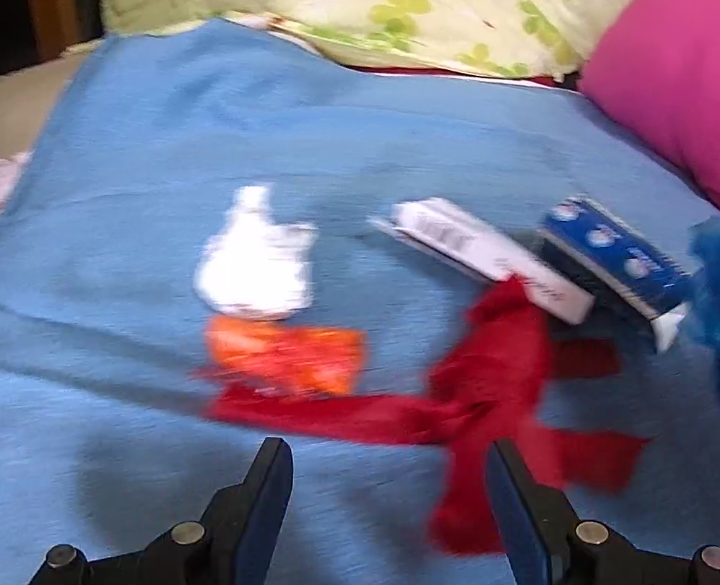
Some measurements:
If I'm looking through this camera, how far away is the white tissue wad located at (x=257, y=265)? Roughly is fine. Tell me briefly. Looks like 8 inches.
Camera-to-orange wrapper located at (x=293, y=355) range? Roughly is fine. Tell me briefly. Depth: 7 inches.
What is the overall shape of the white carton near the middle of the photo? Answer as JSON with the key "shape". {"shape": "long rectangular box"}
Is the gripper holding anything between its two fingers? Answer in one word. No
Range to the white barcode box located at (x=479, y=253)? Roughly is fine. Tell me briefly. Roughly 8 inches.
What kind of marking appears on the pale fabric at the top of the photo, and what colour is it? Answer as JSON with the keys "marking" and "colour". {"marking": "floral or leafy print", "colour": "green"}
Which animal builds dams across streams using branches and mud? Beavers build dams across streams using branches and mud.
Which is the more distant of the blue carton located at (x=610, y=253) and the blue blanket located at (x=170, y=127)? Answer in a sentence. The blue blanket is farther.
